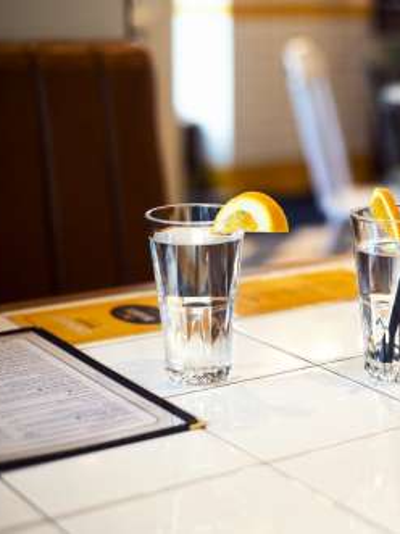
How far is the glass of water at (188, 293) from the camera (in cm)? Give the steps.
Edge pixels: (190, 203), (215, 382)
Actual span ≈ 17.7 cm
Span in pixels = √((215 - 190)² + (382 - 203)²) = 181 px
Focal length ≈ 1090 px
Depth = focal length · actual span / span in pixels = 1090 · 17.7 / 181 = 106.6 cm
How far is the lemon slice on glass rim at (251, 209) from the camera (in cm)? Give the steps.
Edge pixels: (212, 225), (289, 225)
Actual span ≈ 7.7 cm
Span in pixels = 289 - 212 = 77 px
Depth = focal length · actual span / span in pixels = 1090 · 7.7 / 77 = 109.0 cm
